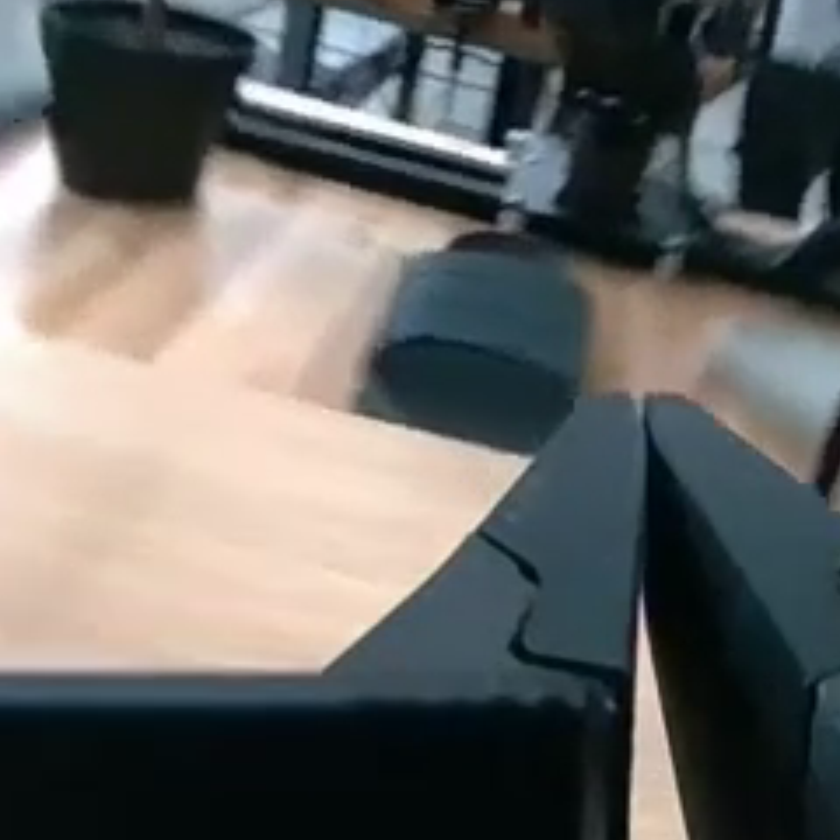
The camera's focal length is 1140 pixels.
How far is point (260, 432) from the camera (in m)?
0.383
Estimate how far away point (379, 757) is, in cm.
3.4
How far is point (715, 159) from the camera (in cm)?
79.5
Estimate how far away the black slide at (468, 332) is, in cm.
51.4
